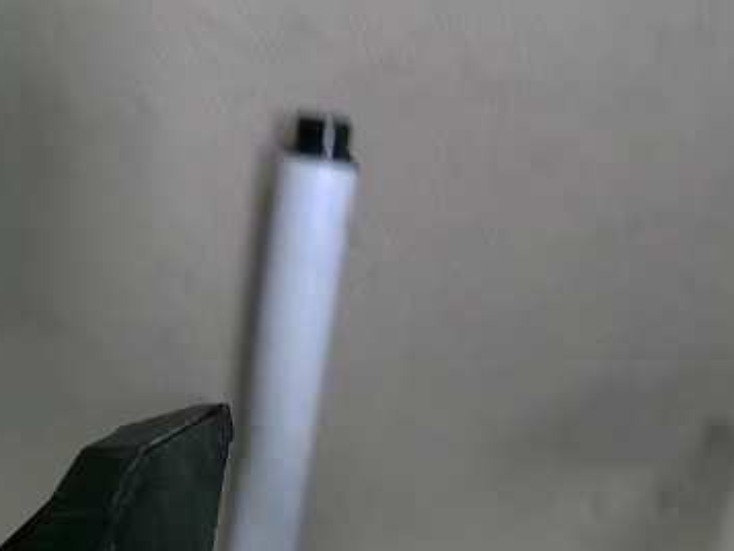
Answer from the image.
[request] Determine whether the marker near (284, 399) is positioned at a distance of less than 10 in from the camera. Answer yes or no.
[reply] Yes.
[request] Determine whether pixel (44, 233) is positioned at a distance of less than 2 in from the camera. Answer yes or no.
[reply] No.
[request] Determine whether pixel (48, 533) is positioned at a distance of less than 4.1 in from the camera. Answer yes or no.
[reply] Yes.
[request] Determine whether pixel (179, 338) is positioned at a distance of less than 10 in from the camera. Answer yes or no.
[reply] Yes.
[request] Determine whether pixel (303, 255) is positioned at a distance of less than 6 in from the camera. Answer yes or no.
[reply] Yes.
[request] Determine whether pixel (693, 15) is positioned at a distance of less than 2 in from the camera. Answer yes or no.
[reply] No.
